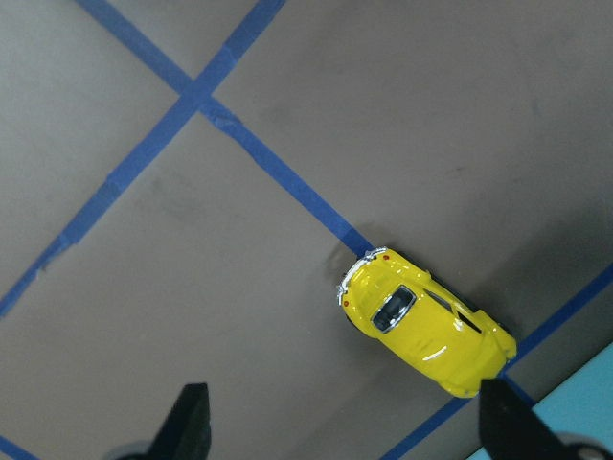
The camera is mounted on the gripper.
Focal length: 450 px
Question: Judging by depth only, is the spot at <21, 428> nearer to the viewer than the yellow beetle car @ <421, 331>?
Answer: No.

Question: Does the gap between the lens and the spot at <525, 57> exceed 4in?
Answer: Yes.

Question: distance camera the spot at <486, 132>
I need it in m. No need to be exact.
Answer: About 0.23m.

